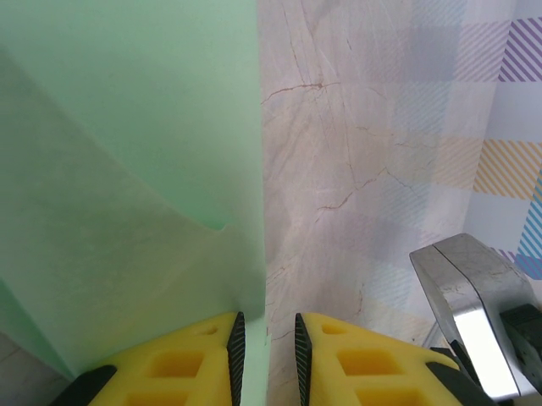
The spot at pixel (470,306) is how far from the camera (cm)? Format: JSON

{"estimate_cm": 9.4}

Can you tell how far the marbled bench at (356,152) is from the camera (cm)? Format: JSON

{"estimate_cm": 14.3}

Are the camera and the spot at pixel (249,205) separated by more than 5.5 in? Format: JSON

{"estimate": false}

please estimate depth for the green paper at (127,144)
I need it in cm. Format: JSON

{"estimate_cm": 6.1}

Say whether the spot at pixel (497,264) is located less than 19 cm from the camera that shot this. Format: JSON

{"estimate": true}

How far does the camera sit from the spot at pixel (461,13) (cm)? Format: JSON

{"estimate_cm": 23.1}

